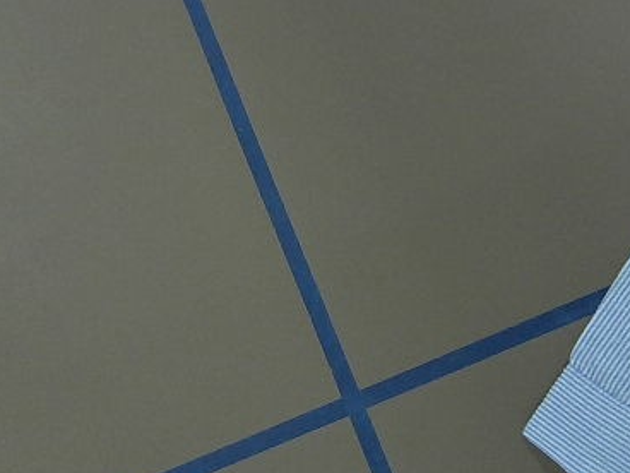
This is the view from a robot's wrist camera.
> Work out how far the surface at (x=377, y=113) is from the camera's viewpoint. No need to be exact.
Maybe 0.44 m.
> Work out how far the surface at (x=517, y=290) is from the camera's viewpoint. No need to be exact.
Maybe 0.42 m.
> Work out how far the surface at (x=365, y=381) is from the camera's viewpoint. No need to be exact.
Maybe 0.43 m.
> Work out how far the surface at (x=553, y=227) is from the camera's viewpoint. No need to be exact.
Maybe 0.42 m.
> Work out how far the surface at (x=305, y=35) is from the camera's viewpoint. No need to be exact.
Maybe 0.46 m.
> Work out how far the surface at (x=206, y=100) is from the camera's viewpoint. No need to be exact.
Maybe 0.46 m.
